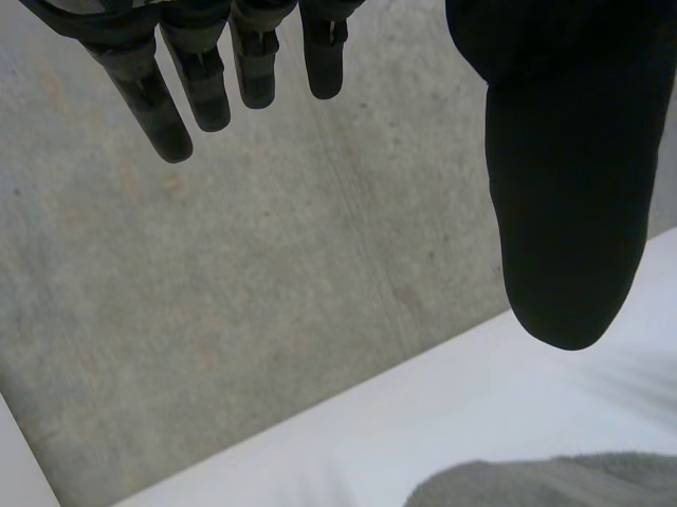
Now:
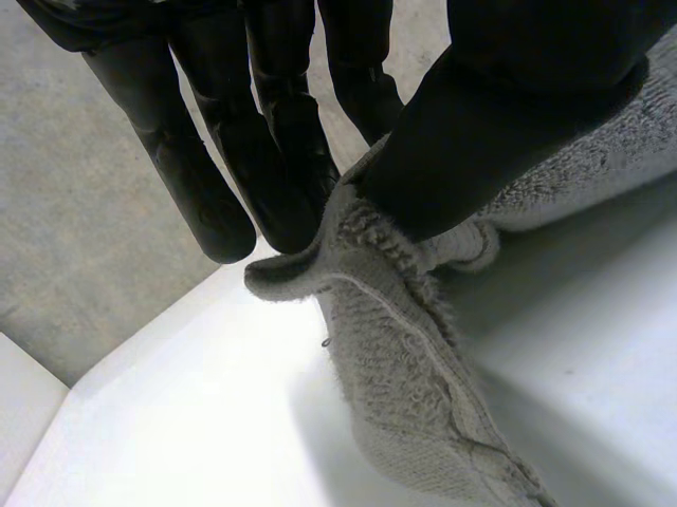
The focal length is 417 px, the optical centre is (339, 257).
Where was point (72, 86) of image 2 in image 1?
[180, 242]
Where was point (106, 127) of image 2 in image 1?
[197, 282]
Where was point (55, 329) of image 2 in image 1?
[84, 461]
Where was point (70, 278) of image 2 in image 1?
[116, 413]
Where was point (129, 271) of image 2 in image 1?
[172, 418]
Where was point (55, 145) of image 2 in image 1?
[148, 289]
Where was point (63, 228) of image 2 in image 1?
[128, 365]
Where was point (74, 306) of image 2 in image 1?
[110, 442]
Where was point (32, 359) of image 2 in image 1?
[50, 492]
